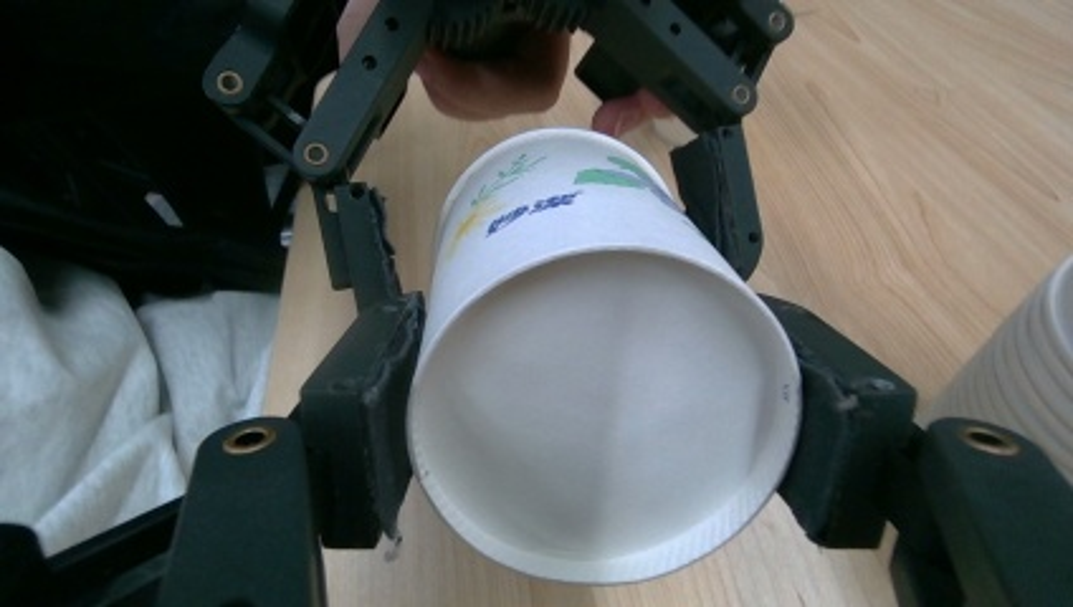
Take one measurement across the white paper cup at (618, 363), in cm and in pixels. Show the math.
Actual span ≈ 5.1 cm
Opposite edges: (427, 332), (797, 392)
Apparent span = √((797 - 427)² + (392 - 332)²) = 375 px
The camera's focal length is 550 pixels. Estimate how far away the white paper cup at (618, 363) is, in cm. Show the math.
Distance from the camera = focal length · actual span / apparent span = 550 · 5.1 / 375 = 7.5 cm
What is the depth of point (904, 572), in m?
0.067
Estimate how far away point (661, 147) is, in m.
0.345
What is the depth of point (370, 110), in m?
0.127
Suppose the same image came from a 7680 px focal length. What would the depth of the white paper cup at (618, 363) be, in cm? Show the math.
Distance from the camera = focal length · actual span / apparent span = 7680 · 5.1 / 375 = 104.4 cm
